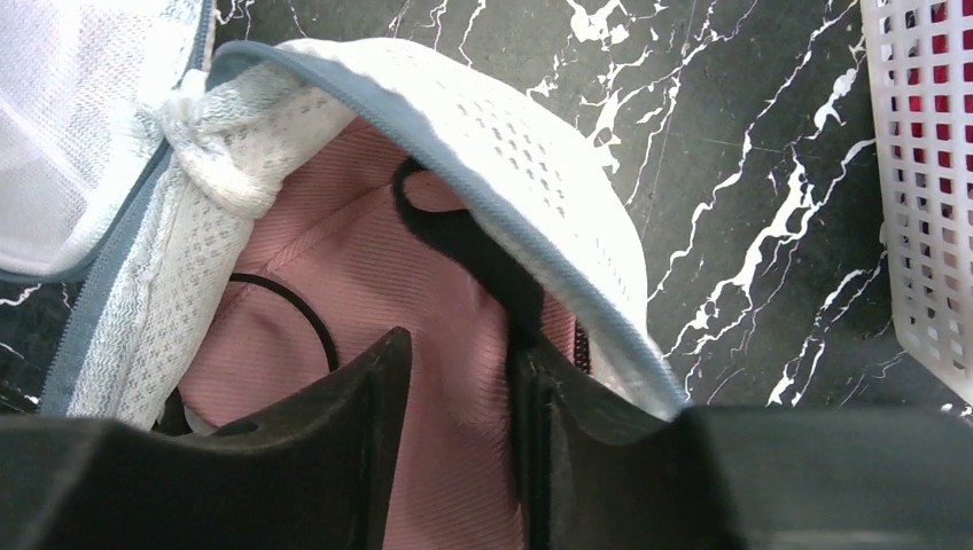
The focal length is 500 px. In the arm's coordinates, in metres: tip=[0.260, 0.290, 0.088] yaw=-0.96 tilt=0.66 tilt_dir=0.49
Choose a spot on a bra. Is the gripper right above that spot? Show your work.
Bra: pixel (372, 281)
Spot straight below the gripper: (459, 337)
Offset right in the image ≈ -0.027 m
Offset up in the image ≈ 0.013 m
Image right, in the arm's axes = (cos(yaw), sin(yaw)) = (cos(-0.96), sin(-0.96)) = (0.574, -0.819)
Image up, in the arm's axes = (-sin(yaw), cos(yaw)) = (0.819, 0.574)
Move = offset right · image right + offset up · image up = -0.027 · (0.574, -0.819) + 0.013 · (0.819, 0.574) = (-0.005, 0.030) m
Goal = tip + move = (0.260, 0.290) + (-0.005, 0.030) = (0.255, 0.320) m
Length of the move = √((-0.005)² + 0.030²) = 0.030 m
Lined up (within 0.02 m)? 0.030 ≥ 0.02, so no
